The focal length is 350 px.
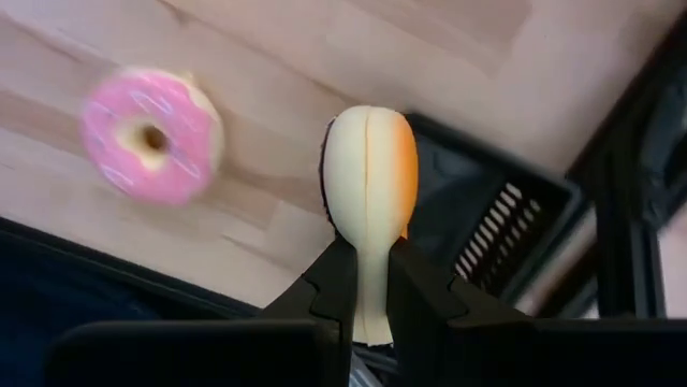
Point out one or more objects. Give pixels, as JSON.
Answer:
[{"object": "black mesh basket", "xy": [496, 225]}]

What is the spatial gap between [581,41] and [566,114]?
0.152 feet

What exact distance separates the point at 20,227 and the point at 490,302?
341 mm

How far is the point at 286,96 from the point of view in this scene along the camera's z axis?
234mm

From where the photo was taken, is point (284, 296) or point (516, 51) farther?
point (516, 51)

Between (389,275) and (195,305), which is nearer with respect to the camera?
(389,275)

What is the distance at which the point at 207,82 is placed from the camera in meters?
0.229

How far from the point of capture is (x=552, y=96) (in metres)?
0.234

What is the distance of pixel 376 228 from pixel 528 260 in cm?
19.4

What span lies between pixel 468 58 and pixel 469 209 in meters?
0.105

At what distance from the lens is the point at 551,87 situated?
232 mm

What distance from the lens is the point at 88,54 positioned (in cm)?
22.1

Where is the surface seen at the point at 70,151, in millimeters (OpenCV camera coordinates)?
(-192, -30, 245)

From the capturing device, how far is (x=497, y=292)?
0.257m

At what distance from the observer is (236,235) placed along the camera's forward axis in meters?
0.275

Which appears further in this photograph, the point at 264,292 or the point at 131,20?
the point at 264,292

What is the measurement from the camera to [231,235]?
0.275 meters

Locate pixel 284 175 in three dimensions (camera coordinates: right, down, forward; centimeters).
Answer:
(-4.1, -1.2, 25.6)
